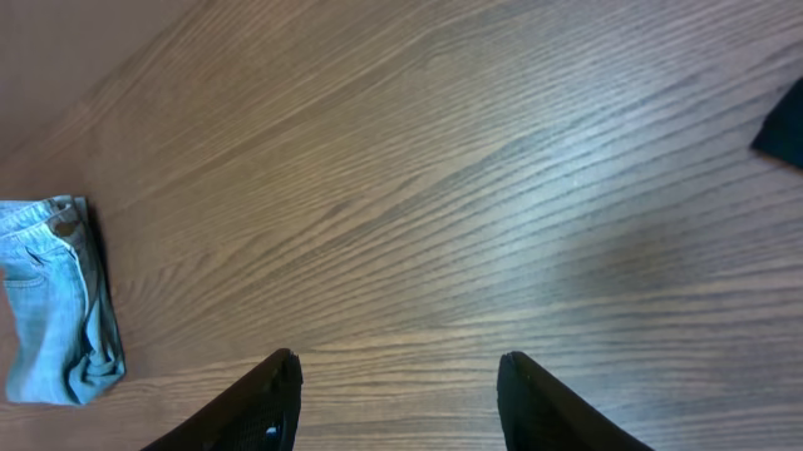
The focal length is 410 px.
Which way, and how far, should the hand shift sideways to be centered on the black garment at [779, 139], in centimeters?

Right by 20.9cm.

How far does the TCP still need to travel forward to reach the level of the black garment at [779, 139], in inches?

5.9in.

